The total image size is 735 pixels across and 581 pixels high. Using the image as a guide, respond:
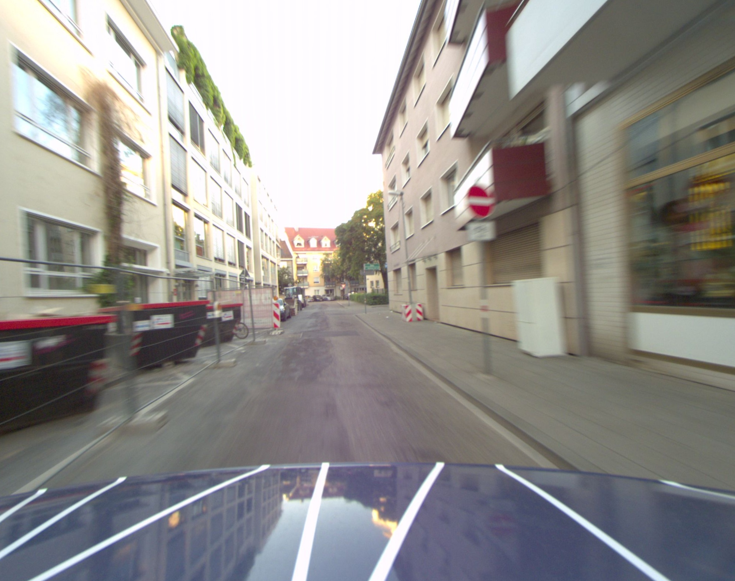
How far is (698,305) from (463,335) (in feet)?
19.3

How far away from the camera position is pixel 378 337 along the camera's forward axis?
12.8m

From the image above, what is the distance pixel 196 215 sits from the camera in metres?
18.2

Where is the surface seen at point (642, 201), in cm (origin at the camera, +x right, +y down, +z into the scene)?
(407, -134, 570)

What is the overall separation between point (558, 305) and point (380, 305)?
29685mm

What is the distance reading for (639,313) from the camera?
18.7 ft

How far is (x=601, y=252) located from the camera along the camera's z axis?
6.18m

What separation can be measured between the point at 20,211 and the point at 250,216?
26328 millimetres

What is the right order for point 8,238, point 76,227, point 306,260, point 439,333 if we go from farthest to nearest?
point 306,260 → point 439,333 → point 76,227 → point 8,238

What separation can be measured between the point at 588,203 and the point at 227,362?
846 centimetres

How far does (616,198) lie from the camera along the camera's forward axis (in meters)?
5.80

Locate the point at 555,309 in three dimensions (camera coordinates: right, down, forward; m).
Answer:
(3.41, 0.37, 6.79)

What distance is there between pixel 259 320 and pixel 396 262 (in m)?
10.1

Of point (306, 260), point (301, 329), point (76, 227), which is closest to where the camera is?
point (76, 227)

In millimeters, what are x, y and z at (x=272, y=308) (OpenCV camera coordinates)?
(-3910, 730, 13363)

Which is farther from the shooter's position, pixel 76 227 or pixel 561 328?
pixel 76 227

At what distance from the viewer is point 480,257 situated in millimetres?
10132

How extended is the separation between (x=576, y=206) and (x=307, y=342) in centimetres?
816

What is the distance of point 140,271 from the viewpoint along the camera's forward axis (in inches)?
462

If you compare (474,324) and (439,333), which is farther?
(439,333)

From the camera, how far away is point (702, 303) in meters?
5.95

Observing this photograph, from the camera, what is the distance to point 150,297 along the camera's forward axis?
13380 millimetres

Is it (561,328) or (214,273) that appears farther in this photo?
(214,273)
